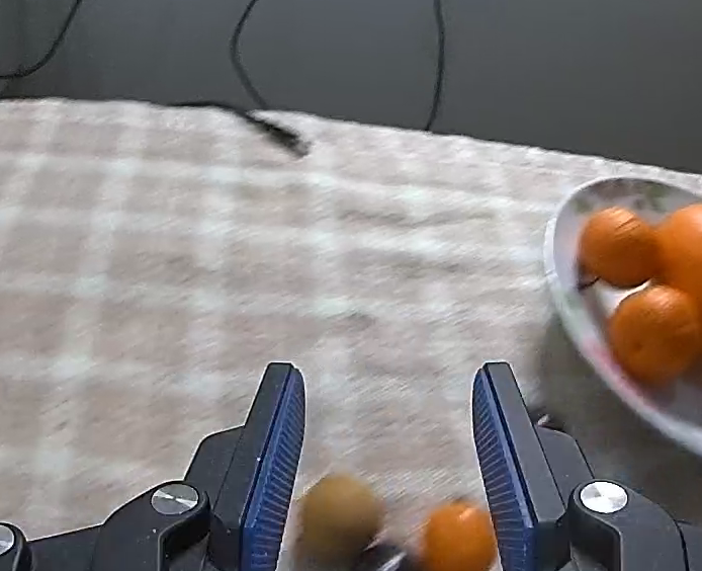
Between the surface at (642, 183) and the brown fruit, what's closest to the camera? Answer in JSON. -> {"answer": "brown fruit"}
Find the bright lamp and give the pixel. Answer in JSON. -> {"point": null}
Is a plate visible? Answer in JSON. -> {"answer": true}
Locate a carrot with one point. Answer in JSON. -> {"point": null}
